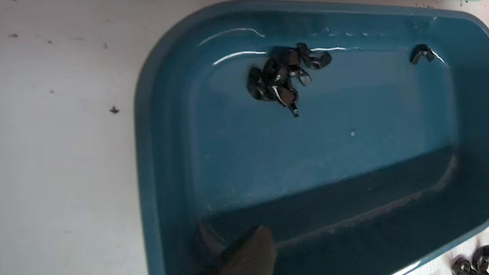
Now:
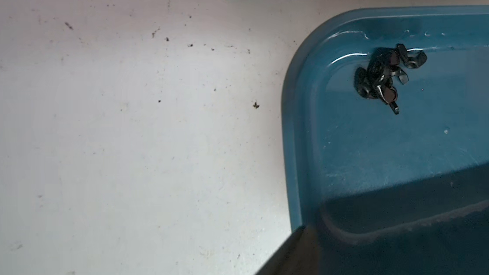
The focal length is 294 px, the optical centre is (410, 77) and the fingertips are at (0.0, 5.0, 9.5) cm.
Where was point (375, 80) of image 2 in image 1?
[270, 81]
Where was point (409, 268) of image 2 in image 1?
out of view
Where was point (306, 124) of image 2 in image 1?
[182, 130]
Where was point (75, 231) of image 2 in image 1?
out of view
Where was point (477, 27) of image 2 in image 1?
[384, 29]
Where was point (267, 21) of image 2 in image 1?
[132, 11]
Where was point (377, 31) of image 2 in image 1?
[274, 29]
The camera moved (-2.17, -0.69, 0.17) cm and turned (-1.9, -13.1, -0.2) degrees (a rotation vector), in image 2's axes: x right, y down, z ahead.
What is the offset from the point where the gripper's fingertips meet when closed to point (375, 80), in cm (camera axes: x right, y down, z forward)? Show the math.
Same point in image 1: (270, 81)
Lens distortion: small
With the camera's turn undone = (270, 81) rotated by (1.9, 13.1, 0.2) degrees = (346, 71)
Shift in x = 346 - 375 = -29 px
Pixels from centre = 346 - 410 = -64 px
Depth = (focal length * move right - pixels from centre * move ahead) / shift = (294 * (-2.17) - (-64) * 0.17) / (-29) = (-637.98 - (-10.88)) / (-29) = -627.1 / (-29) = 21.6 cm
Right of the camera = (x - centre x) * depth / focal length = (375 - 410) * 21.6 / 294 = -2.6 cm
Down from the camera = (y - centre y) * depth / focal length = (80 - 77) * 21.6 / 294 = 0.2 cm
From the fingertips = (right, down, depth) - fingertips = (-2.6, 0.2, 21.6) - (0.0, 5.0, 9.5) = (-2.6, -4.8, 12.1) cm
Is that point where the fingertips would close? no
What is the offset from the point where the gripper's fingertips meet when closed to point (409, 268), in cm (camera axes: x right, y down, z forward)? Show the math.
Same point in image 1: out of view, so can't triangulate
Depth: about 19.9 cm
Right of the camera: about -0.1 cm
Down from the camera: about 12.1 cm
From the fingertips = (right, down, depth) - fingertips = (-0.1, 12.1, 19.9) - (0.0, 5.0, 9.5) = (-0.1, 7.1, 10.4) cm
Is that point where the fingertips would close? no
